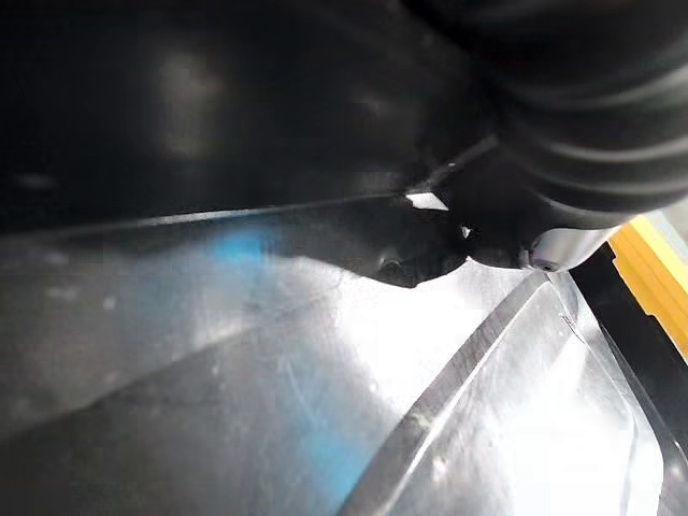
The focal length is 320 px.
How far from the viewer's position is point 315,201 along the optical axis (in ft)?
0.230

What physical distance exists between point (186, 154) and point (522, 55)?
48 mm

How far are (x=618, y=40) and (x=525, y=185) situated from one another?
1.28 inches

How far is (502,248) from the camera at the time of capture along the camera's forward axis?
0.314 feet

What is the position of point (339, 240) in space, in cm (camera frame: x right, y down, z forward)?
(-0.3, -0.6, 7.3)

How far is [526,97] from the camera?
55 mm

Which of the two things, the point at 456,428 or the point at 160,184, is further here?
the point at 456,428

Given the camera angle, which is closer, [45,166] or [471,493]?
[45,166]

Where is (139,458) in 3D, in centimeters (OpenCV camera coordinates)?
(-2.5, 2.2, 3.7)

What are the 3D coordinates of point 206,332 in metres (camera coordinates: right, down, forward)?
(-0.021, 0.009, 0.047)

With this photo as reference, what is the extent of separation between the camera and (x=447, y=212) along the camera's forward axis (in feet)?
0.348

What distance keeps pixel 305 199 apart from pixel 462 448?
61 millimetres

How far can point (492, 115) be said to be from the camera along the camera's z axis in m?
0.066

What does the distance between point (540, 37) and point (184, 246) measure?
57 mm

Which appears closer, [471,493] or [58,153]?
[58,153]

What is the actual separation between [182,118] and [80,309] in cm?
2.8

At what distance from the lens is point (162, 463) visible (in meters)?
0.038

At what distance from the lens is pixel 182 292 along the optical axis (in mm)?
48

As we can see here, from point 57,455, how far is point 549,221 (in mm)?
89

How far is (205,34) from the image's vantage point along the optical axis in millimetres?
45

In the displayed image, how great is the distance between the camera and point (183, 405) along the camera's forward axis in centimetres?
4.2
